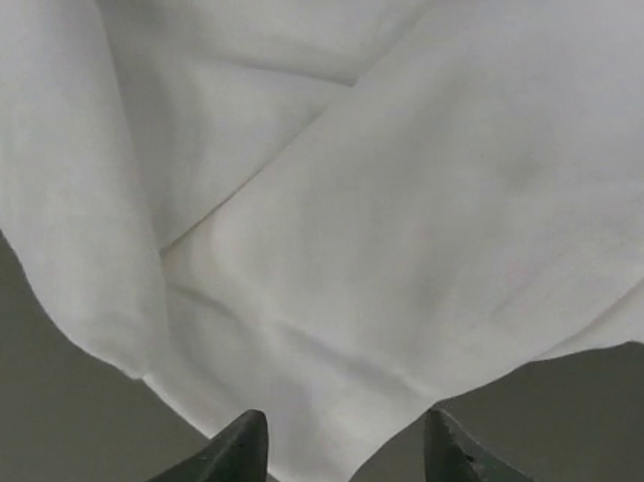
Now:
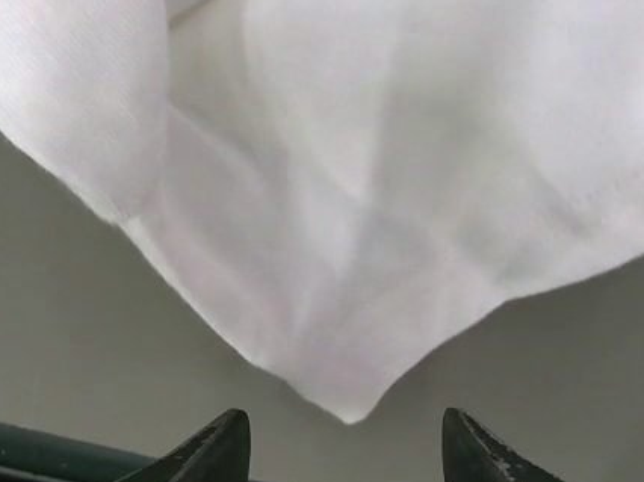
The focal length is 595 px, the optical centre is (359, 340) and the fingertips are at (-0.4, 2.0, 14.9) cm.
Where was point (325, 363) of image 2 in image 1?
[302, 458]
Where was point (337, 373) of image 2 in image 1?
[312, 466]
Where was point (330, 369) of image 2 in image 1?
[306, 463]
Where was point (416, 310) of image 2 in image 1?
[367, 415]
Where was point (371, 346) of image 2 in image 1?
[336, 444]
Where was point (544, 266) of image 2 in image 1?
[455, 378]
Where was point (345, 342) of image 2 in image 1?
[315, 442]
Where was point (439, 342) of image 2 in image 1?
[388, 437]
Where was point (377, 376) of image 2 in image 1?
[344, 465]
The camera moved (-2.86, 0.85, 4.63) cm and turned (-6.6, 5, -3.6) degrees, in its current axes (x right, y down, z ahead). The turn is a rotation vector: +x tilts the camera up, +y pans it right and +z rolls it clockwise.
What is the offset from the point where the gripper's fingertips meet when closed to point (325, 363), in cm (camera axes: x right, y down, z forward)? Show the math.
Match in image 1: (302, 458)
Lens distortion: small
Corrected for the turn = (302, 458) rotated by (6.6, -5, 3.6) degrees = (245, 384)
Shift in x = 245 − 325 = -80 px
Pixels from centre = 245 − 359 = -114 px
Depth = (focal length × move right − pixels from centre × move ahead) ÷ shift = (595 × (-2.86) − (-114) × 4.63) ÷ (-80) = (-1701.7 − (-527.82)) ÷ (-80) = -1173.88 ÷ (-80) = 14.7 cm
Right of the camera = (x − centre x) × depth ÷ focal length = (325 − 359) × 14.7 ÷ 595 = -0.8 cm
Down from the camera = (y − centre y) × depth ÷ focal length = (363 − 340) × 14.7 ÷ 595 = 0.6 cm
Offset = (right, down, depth) − fingertips = (-0.8, 0.6, 14.7) − (-0.4, 2.0, 14.9) = (-0.4, -1.4, -0.2) cm
Between the fingers? maybe
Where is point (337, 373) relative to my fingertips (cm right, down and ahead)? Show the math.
Match in image 1: (312, 466)
Lens distortion: small
Corrected for the turn = (312, 466) rotated by (6.6, -5, 3.6) degrees = (255, 392)
Shift in x = 255 − 337 = -82 px
Pixels from centre = 255 − 359 = -104 px
Depth = (focal length × move right − pixels from centre × move ahead) ÷ shift = (595 × (-2.86) − (-104) × 4.63) ÷ (-82) = (-1701.7 − (-481.52)) ÷ (-82) = -1220.18 ÷ (-82) = 14.9 cm
Right of the camera = (x − centre x) × depth ÷ focal length = (337 − 359) × 14.9 ÷ 595 = -0.6 cm
Down from the camera = (y − centre y) × depth ÷ focal length = (373 − 340) × 14.9 ÷ 595 = 0.8 cm
Offset = (right, down, depth) − fingertips = (-0.6, 0.8, 14.9) − (-0.4, 2.0, 14.9) = (-0.2, -1.2, 0.0) cm
Between the fingers? maybe
